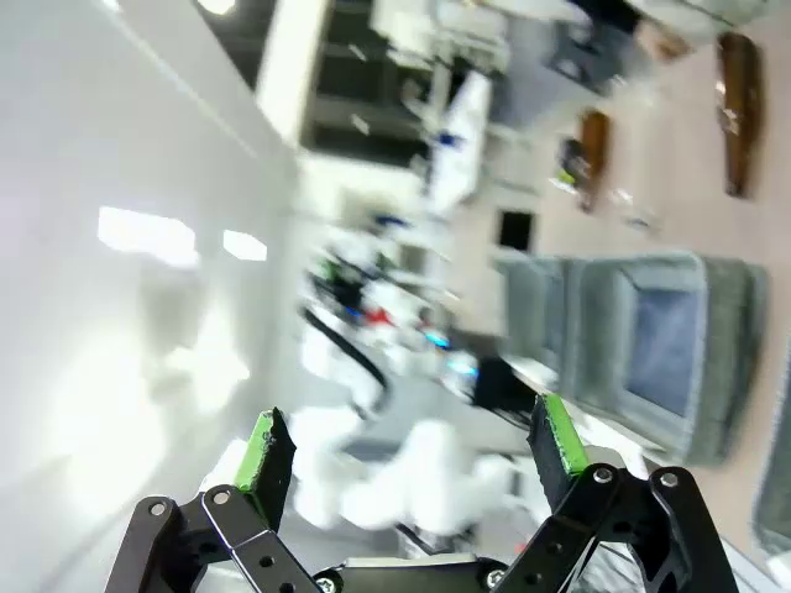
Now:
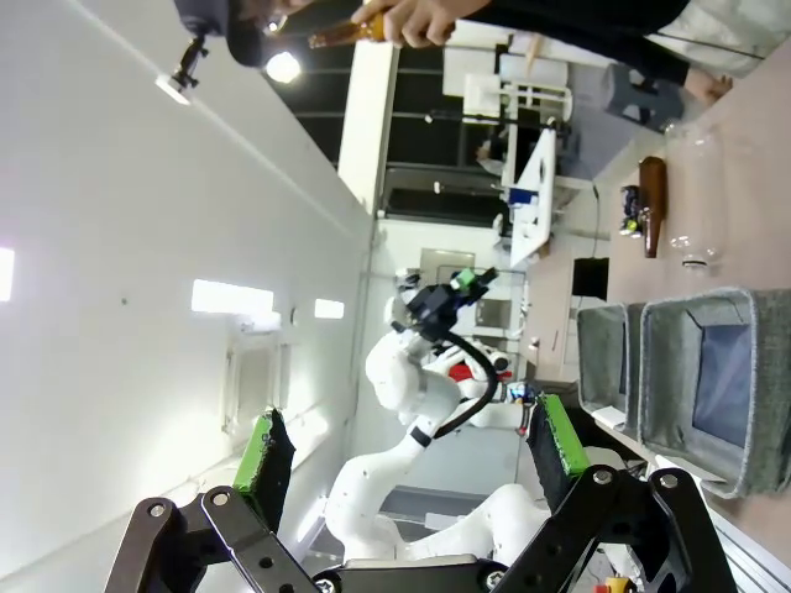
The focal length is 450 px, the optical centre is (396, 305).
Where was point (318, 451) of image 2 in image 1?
[236, 399]
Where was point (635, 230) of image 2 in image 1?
[572, 185]
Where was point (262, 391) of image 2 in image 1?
[177, 331]
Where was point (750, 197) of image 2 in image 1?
[702, 164]
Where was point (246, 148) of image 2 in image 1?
[170, 81]
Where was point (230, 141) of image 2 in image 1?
[154, 73]
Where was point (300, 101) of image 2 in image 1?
[229, 36]
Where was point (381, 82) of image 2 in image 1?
[314, 19]
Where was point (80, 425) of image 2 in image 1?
out of view
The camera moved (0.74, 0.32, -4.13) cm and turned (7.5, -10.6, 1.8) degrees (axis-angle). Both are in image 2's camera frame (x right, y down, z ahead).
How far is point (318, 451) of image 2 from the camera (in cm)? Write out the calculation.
Match in image 1: (236, 399)
Lens distortion: too large to triangulate
Depth ≈ 469.3 cm
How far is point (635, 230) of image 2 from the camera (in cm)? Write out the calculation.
Match in image 1: (572, 185)
Lens distortion: too large to triangulate
Depth ≈ 84.0 cm
